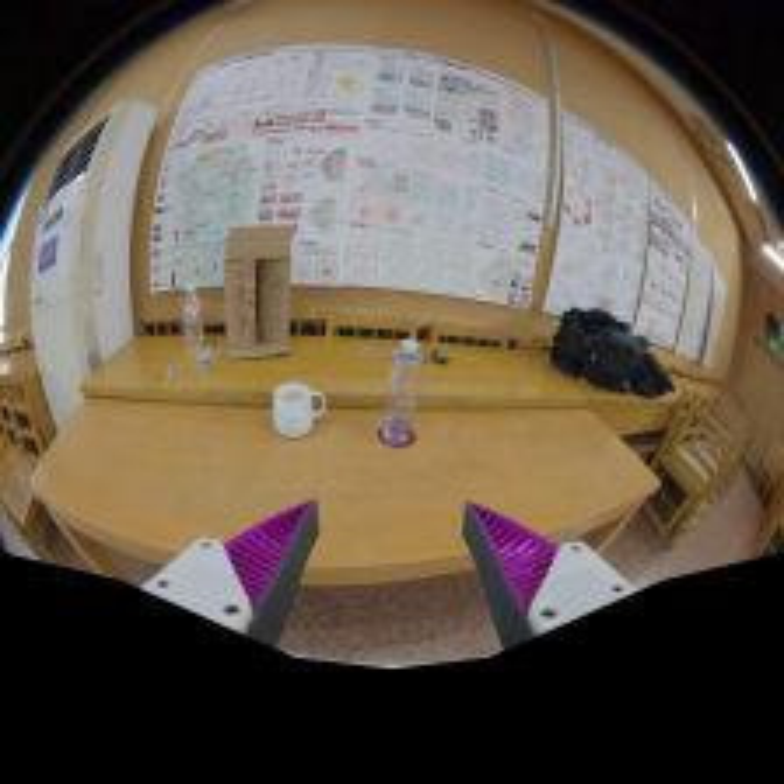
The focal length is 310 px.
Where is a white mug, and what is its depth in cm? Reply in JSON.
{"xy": [292, 404], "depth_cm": 61.1}
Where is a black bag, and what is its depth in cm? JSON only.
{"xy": [596, 348], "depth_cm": 100.2}
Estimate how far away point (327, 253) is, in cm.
102.4
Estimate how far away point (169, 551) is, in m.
0.34
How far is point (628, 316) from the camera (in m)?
1.41
